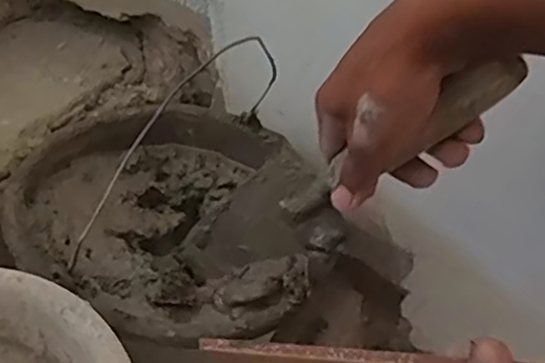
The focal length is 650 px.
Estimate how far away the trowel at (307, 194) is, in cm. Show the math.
Endpoints: (187, 238), (527, 75)
True size ≈ 27.1 cm
Size in pixels = √((527 − 187)² + (238 − 75)²) = 377 px
Distance = focal length × true size ÷ size in pixels = 650 × 27.1 ÷ 377 = 46.7 cm
